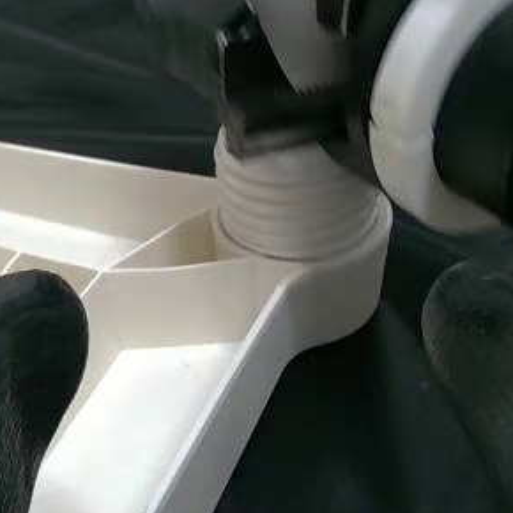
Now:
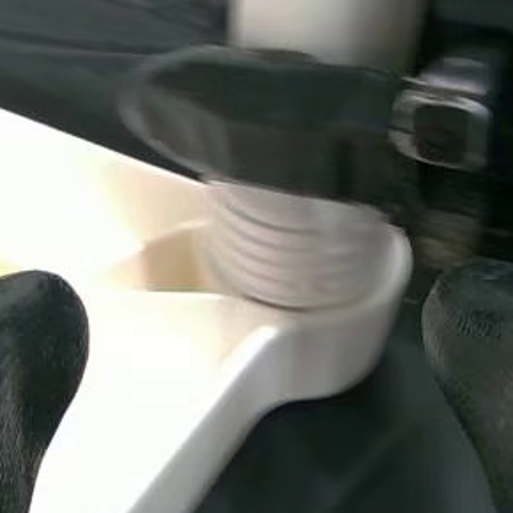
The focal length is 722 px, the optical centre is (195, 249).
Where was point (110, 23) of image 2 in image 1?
[115, 93]
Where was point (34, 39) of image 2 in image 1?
[42, 115]
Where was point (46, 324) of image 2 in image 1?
on the gripper
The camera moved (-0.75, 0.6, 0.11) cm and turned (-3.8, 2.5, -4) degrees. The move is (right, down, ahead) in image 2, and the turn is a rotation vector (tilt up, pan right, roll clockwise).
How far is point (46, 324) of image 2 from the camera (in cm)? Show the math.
Same point in image 1: it moves with the camera, so can't triangulate
Estimated depth ≈ 8.8 cm
